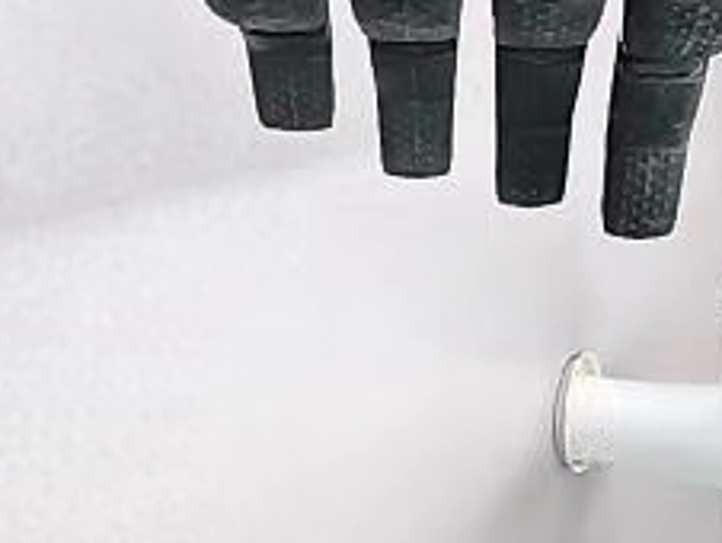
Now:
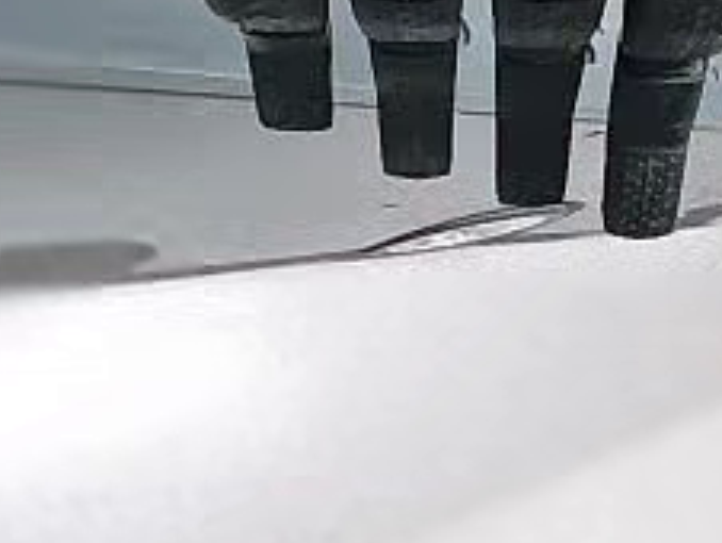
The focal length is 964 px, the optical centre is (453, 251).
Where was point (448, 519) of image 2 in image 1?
out of view
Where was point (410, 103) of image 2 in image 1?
on the gripper
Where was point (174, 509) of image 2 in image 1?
out of view
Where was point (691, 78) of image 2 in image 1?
on the gripper
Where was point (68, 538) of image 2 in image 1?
out of view
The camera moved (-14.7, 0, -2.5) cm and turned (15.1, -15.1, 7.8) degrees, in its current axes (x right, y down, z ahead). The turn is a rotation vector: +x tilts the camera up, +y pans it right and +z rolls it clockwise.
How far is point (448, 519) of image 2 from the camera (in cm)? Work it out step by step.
Match in image 1: out of view, so can't triangulate
Estimated depth ≈ 87.9 cm
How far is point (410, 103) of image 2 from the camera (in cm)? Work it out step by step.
Match in image 1: it moves with the camera, so can't triangulate
Estimated depth ≈ 17.2 cm
